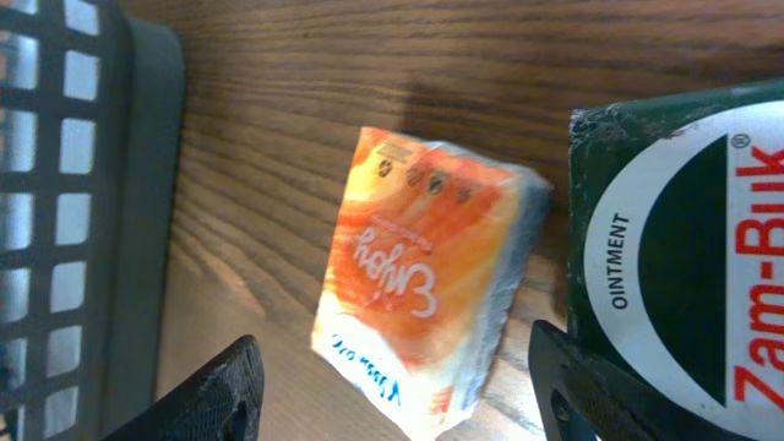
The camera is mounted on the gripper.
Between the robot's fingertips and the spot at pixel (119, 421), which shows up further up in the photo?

the robot's fingertips

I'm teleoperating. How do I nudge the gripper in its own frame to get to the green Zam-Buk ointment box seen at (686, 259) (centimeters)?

right 5.2 cm, then up 3.6 cm, then back 1.2 cm

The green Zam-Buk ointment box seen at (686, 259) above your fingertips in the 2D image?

yes

